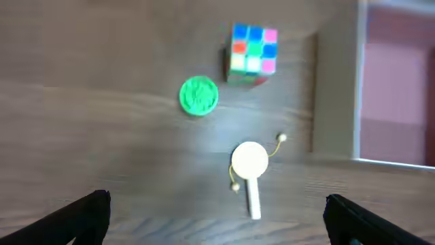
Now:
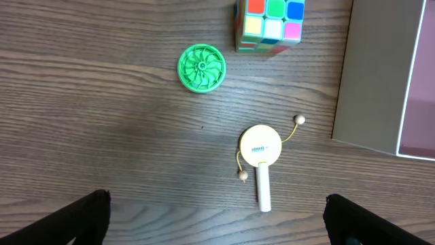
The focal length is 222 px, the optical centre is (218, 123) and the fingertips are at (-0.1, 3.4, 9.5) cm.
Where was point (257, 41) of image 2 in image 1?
[242, 74]
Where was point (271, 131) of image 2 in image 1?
[258, 146]
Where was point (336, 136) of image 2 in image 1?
[314, 151]
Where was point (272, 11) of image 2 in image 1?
[252, 51]
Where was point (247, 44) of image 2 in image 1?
[234, 76]
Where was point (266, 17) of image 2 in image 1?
[248, 56]
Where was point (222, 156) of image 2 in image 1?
[217, 170]
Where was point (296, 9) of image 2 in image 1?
[270, 50]
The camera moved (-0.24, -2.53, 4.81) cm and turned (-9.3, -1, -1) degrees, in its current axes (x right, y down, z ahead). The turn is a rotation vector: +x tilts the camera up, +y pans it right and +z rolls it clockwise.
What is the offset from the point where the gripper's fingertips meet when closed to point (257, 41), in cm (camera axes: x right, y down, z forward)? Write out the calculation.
Same point in image 1: (242, 74)
Lens distortion: small
Corrected for the turn = (242, 74) rotated by (9.3, 1, 1) degrees = (248, 35)
Parallax in x = 248 - 257 = -9 px, too small to triangulate
Estimated depth: about 21.7 cm
Right of the camera = (x - centre x) * depth / focal length = (257 - 218) * 21.7 / 222 = 3.8 cm
Down from the camera = (y - centre y) * depth / focal length = (41 - 123) * 21.7 / 222 = -8.0 cm
From the fingertips = (right, down, depth) - fingertips = (3.8, -8.0, 21.7) - (-0.1, 3.4, 9.5) = (3.9, -11.4, 12.2) cm
Would the fingertips close on that exact spot? no
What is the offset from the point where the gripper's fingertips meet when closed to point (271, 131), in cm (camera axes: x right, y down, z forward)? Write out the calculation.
Same point in image 1: (258, 146)
Lens distortion: small
Corrected for the turn = (258, 146) rotated by (9.3, 1, 1) degrees = (262, 111)
Parallax in y = 111 - 131 = -20 px
Pixels from centre = 111 - 123 = -12 px
Depth = (focal length * move down - pixels from centre * move ahead) / parallax = (222 * (-2.53) - (-12) * 4.81) / (-20) = (-561.66 - (-57.72)) / (-20) = -503.94 / (-20) = 25.2 cm
Right of the camera = (x - centre x) * depth / focal length = (271 - 218) * 25.2 / 222 = 6.0 cm
Down from the camera = (y - centre y) * depth / focal length = (131 - 123) * 25.2 / 222 = 0.9 cm
From the fingertips = (right, down, depth) - fingertips = (6.0, 0.9, 25.2) - (-0.1, 3.4, 9.5) = (6.1, -2.5, 15.7) cm
Would the fingertips close on that exact spot? no
